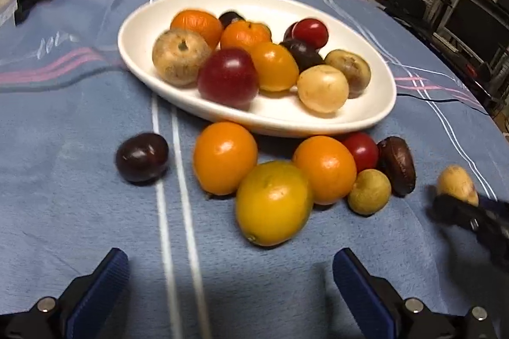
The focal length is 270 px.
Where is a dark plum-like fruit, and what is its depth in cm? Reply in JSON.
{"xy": [142, 156], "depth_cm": 13.2}
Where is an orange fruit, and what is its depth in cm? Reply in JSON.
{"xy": [329, 165], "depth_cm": 13.2}
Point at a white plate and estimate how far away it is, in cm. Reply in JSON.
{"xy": [252, 8], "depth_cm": 28.1}
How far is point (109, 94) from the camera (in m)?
0.178
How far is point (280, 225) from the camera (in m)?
0.110
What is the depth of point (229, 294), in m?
0.117
